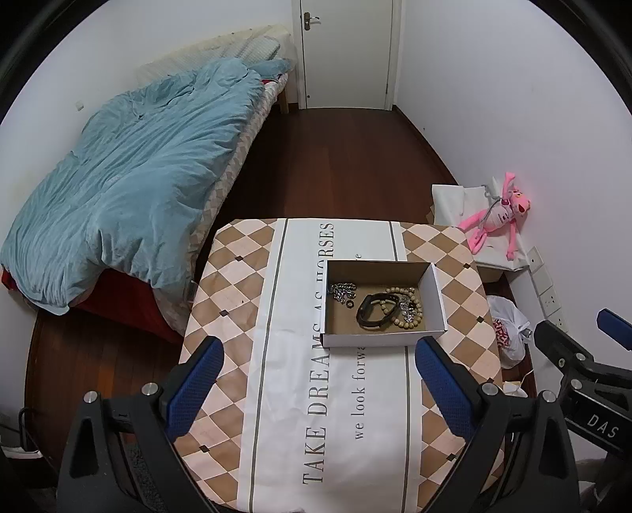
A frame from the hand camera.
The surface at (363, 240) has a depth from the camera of forty-eight centimetres.
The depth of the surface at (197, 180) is forty-nine centimetres.
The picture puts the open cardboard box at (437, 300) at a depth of thirty-three centimetres.
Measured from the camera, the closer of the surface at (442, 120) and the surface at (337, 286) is the surface at (337, 286).
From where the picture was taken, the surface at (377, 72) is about one hundred sixty-four centimetres away.
